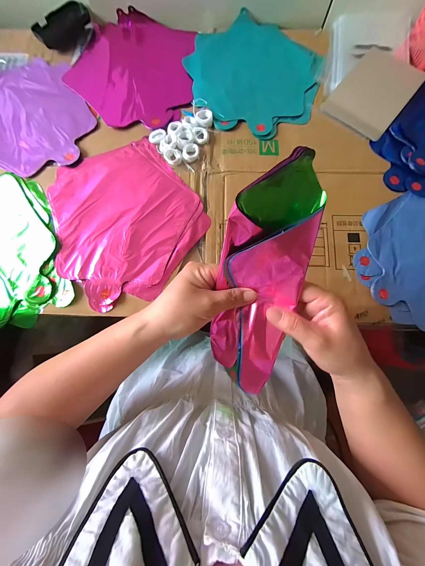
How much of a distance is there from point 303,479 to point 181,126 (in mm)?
504

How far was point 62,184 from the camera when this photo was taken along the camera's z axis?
0.382 m

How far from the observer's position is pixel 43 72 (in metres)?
0.443

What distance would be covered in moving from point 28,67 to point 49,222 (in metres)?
0.355

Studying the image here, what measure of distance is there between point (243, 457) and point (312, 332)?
0.134 m

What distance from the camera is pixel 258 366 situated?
0.832 ft

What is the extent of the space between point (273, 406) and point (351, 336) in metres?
0.178

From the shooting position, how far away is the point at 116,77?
0.432 metres

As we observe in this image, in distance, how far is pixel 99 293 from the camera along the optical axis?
34.5 cm

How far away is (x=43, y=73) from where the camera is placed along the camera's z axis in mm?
443

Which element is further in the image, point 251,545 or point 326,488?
point 326,488

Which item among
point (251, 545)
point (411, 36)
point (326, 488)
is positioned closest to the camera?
point (251, 545)

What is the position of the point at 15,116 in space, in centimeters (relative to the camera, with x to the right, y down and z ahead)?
(-36.8, -31.2, 42.5)

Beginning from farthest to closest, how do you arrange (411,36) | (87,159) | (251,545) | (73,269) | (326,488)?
(411,36)
(87,159)
(73,269)
(326,488)
(251,545)

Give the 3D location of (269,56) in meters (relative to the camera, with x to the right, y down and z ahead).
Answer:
(0.108, -0.428, 0.430)

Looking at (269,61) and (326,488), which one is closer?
(326,488)

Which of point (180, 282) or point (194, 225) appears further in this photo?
point (194, 225)

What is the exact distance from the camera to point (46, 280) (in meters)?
0.349

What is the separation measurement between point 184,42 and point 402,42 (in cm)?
42.8

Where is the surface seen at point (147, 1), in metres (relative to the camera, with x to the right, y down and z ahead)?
(-0.131, -0.571, 0.462)

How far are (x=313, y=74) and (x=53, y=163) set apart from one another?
0.504 meters

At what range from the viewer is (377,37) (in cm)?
45.7

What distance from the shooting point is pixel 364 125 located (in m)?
0.401
